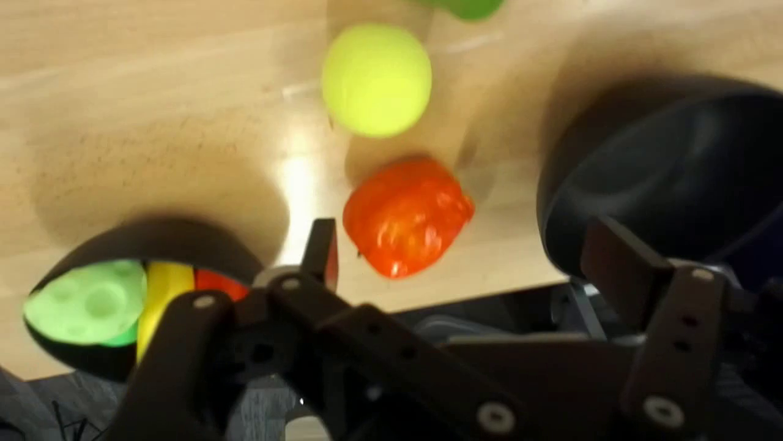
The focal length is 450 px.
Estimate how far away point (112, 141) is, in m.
0.284
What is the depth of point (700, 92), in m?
0.232
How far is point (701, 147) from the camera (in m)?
0.338
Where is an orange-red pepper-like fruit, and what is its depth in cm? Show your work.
Position in the image: (408, 210)
Edge pixels: (359, 251), (456, 180)
Apparent span = √((456 − 359)² + (251 − 180)²) = 120 px
True span ≈ 7.8 cm
Distance from the camera = focal length × true span ÷ apparent span = 450 × 7.8 ÷ 120 = 29.2 cm
